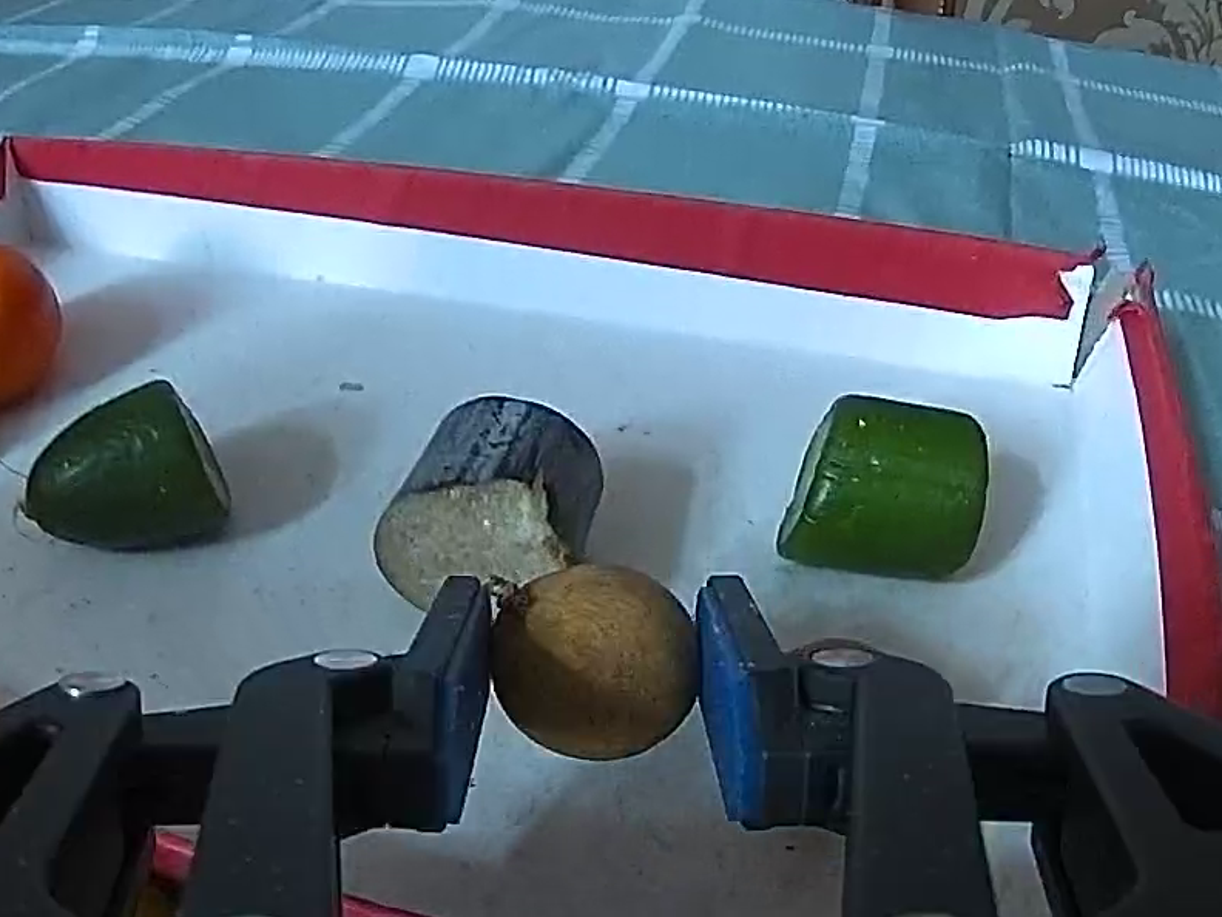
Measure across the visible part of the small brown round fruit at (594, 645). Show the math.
Actual size ≈ 2.3 cm
Opposite edges: (594, 564), (594, 758)
Size in the image = 758 − 564 = 194 px
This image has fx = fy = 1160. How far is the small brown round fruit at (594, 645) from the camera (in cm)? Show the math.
Depth = focal length × actual size / size in the image = 1160 × 2.3 / 194 = 13.8 cm
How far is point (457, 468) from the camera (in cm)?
19.0
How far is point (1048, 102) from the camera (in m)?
0.448
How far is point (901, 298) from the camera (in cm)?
26.9
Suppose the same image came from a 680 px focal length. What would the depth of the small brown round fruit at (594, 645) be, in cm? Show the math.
Depth = focal length × actual size / size in the image = 680 × 2.3 / 194 = 8.1 cm
